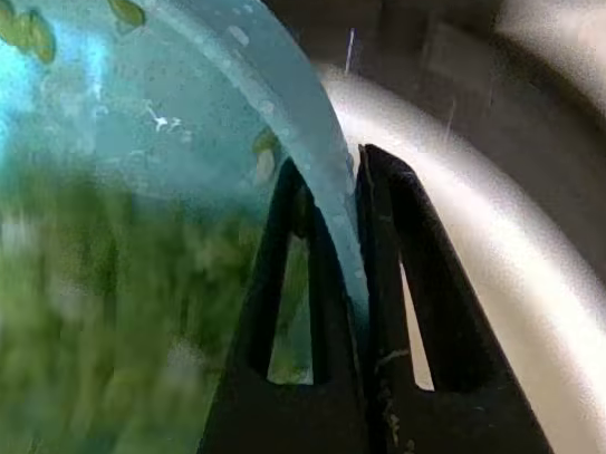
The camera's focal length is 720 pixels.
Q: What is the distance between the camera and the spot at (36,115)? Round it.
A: Roughly 16 centimetres from the viewpoint.
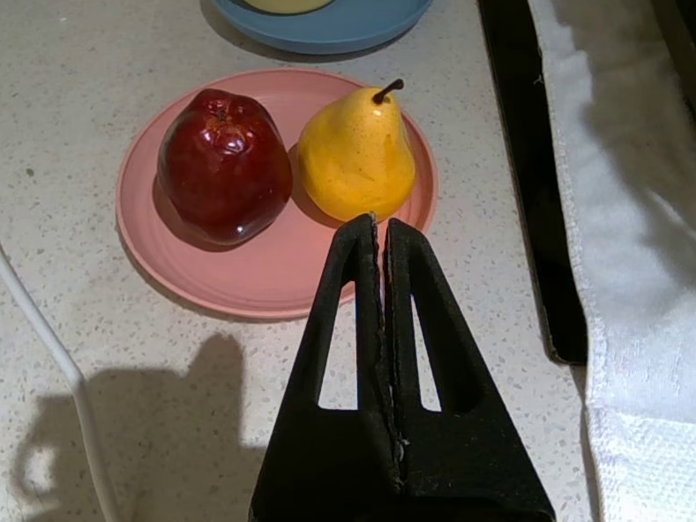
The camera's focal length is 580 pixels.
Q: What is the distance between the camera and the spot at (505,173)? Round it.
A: Roughly 42 centimetres from the viewpoint.
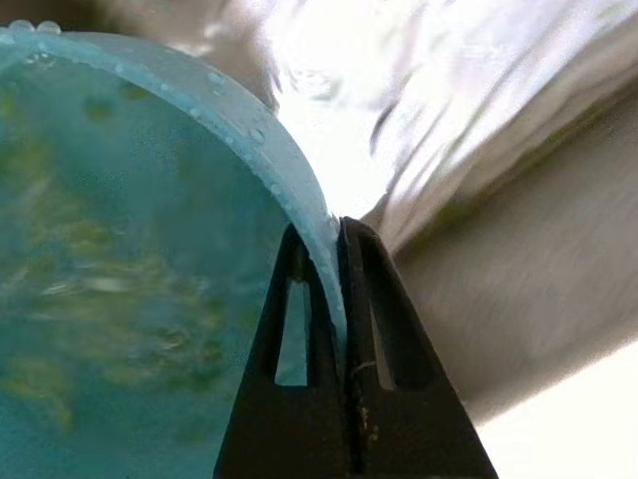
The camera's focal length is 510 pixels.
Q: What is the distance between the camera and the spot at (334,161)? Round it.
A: Roughly 44 centimetres from the viewpoint.
